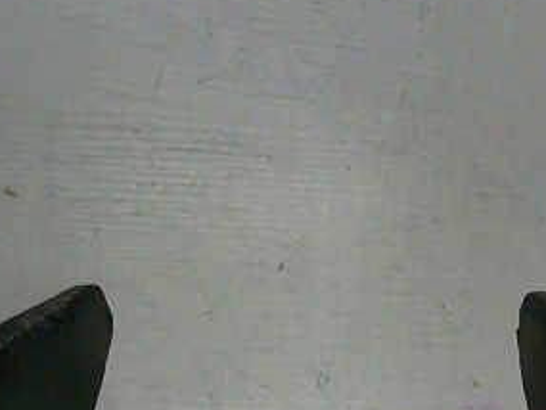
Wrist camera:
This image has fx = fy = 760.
[INFO] the surface at (69, 62) distance to camera (m): 0.26
[INFO] Euclidean the surface at (363, 221)–the surface at (69, 62) (m): 0.12
[INFO] distance the surface at (338, 167) to the surface at (159, 202) (m): 0.07
